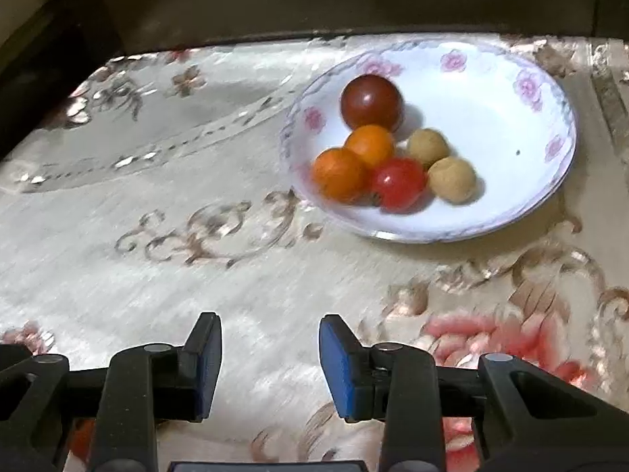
How wide is the bright red tomato seen at 398,182, so I know how far to open the claw in centimeters?
Answer: 3.2
At what distance from the camera does the bright red tomato seen at 398,182 appear in centimeters?
Answer: 25.6
How far apart, point to point, are the dark red tomato seen at 371,101 and the shallow white ceramic plate seen at 505,93 in centimeters?
Answer: 9.4
